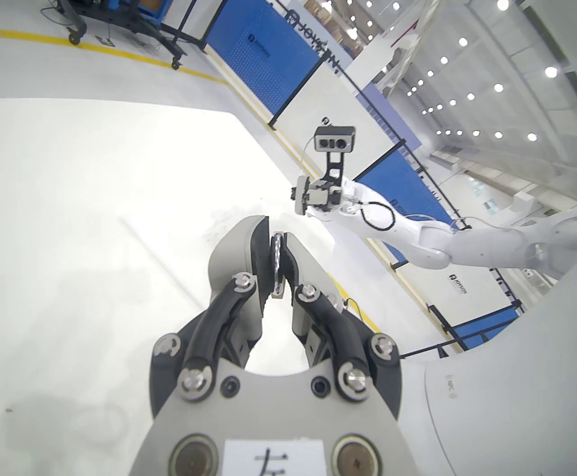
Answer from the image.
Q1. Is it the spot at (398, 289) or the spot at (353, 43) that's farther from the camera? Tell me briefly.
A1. The spot at (353, 43) is farther.

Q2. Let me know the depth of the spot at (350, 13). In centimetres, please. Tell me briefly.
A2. Roughly 438 centimetres.

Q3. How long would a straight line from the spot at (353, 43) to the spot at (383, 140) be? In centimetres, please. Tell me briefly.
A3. Straight line: 333 centimetres.

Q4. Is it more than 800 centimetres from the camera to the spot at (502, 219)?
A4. no

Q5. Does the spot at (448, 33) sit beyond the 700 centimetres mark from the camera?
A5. no

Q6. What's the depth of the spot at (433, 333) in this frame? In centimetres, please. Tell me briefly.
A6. About 308 centimetres from the camera.

